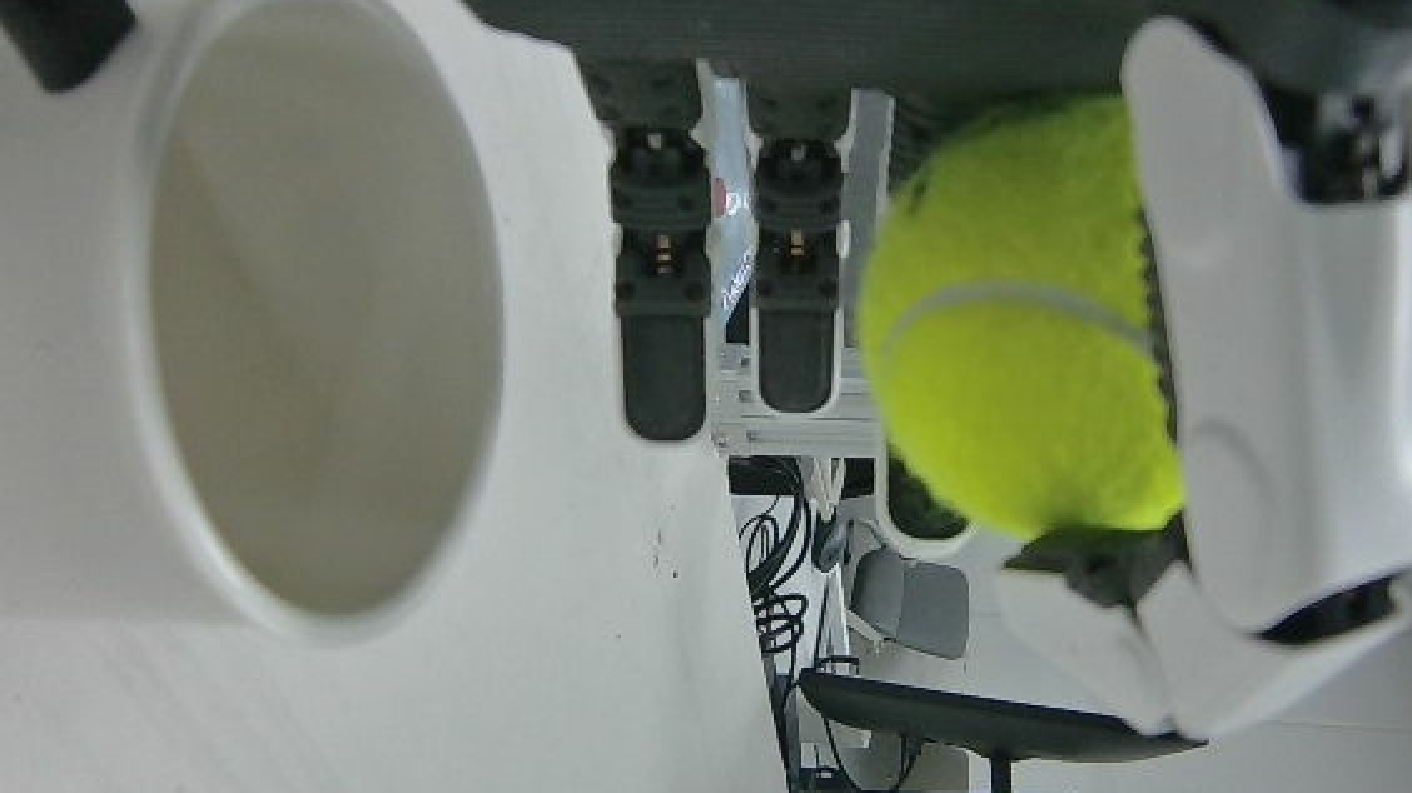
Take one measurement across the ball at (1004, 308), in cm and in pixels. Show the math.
Physical size ~ 4.5 cm
Edges: (977, 117), (1038, 541)
Size in pixels = sqrt((1038 - 977)**2 + (541 - 117)**2) = 428 px
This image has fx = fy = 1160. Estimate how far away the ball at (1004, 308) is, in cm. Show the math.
Depth = focal length * physical size / size in pixels = 1160 * 4.5 / 428 = 12.2 cm
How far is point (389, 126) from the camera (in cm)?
20.1
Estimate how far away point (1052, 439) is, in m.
0.12
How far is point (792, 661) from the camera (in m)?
1.05
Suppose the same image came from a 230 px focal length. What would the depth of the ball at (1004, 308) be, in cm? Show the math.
Depth = focal length * physical size / size in pixels = 230 * 4.5 / 428 = 2.4 cm
